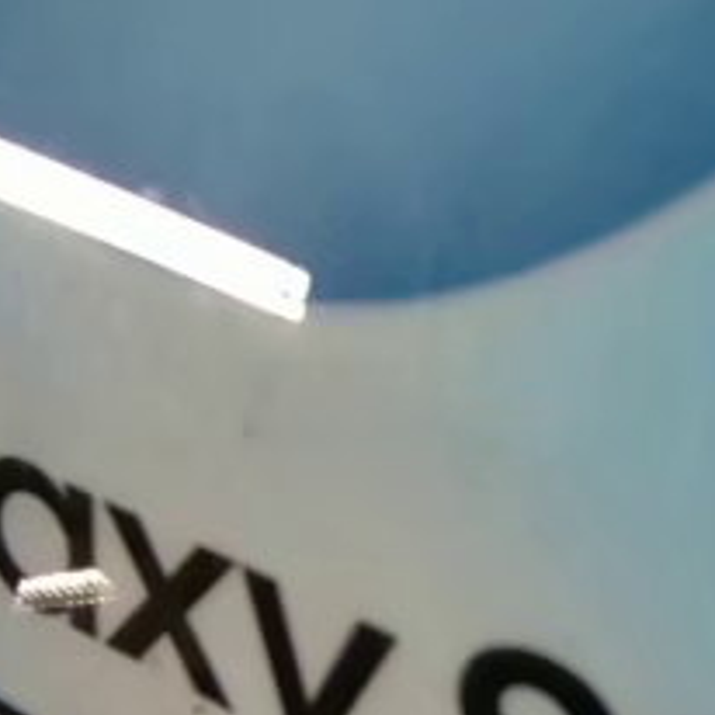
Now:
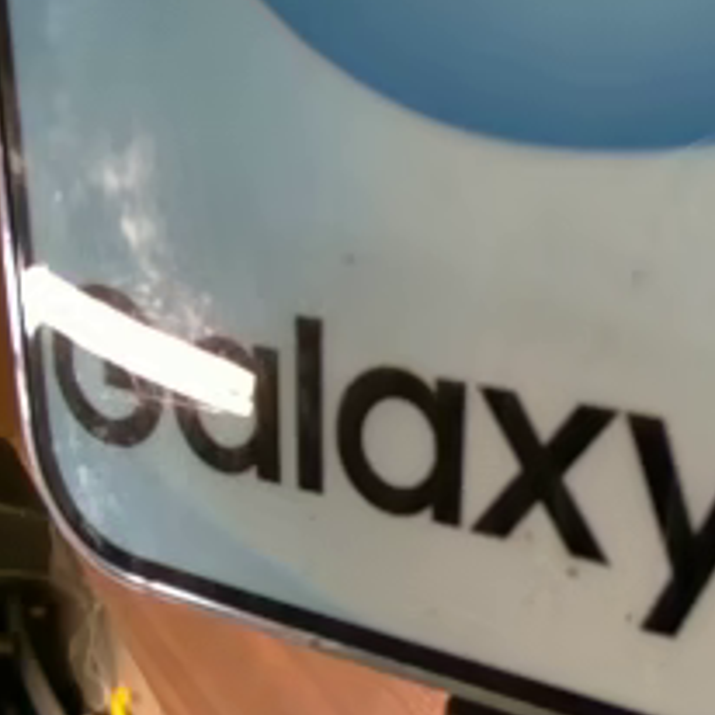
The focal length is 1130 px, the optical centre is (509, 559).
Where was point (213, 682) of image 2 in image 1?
hidden
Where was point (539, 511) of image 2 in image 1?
moved
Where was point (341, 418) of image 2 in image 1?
moved
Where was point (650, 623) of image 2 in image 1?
moved
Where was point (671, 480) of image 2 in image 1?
moved
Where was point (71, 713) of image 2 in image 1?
out of view
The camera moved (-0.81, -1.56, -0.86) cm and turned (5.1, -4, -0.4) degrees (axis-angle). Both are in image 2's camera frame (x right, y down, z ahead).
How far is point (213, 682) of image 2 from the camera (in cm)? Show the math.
Same point in image 1: hidden, so can't triangulate
Estimated depth ≈ 56.5 cm
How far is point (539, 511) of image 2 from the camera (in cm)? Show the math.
Same point in image 1: it moved, so can't triangulate
Estimated depth ≈ 5.1 cm
